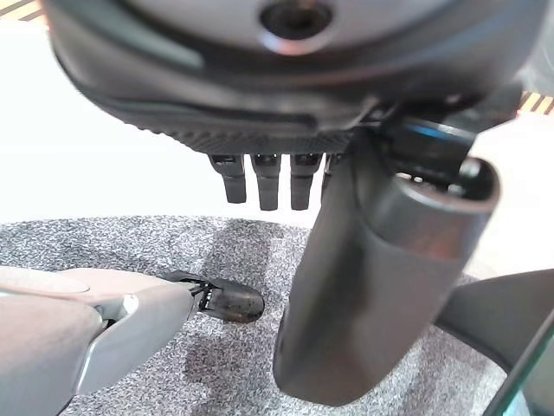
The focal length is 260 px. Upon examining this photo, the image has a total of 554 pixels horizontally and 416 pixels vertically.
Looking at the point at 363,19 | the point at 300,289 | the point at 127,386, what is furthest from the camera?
the point at 127,386

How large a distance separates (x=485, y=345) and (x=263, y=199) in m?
0.419

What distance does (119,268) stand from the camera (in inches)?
18.07

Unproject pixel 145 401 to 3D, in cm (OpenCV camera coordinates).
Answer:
(-23.6, 30.1, 43.0)

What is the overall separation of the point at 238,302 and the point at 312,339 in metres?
0.428

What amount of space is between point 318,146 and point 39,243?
1.831 ft

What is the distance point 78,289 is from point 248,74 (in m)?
0.191

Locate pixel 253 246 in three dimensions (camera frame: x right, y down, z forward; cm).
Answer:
(-7.1, 5.5, 51.3)

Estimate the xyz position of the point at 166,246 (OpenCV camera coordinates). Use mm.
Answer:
(-224, 51, 480)

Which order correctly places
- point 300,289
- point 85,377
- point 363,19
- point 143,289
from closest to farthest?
point 363,19 → point 300,289 → point 85,377 → point 143,289

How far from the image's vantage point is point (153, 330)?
0.726ft

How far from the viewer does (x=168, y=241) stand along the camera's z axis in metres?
0.481

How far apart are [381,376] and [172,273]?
462 millimetres

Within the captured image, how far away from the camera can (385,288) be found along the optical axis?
52 mm

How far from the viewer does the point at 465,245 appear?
4.8cm

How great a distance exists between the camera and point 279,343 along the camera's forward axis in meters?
0.085

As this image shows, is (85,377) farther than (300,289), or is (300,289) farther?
(85,377)

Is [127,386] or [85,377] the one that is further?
[127,386]

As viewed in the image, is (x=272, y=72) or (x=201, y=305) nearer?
(x=272, y=72)

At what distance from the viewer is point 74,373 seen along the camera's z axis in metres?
0.143

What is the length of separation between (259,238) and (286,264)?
7.5 cm

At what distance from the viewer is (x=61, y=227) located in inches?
17.71

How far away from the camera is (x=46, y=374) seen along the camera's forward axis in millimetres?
123
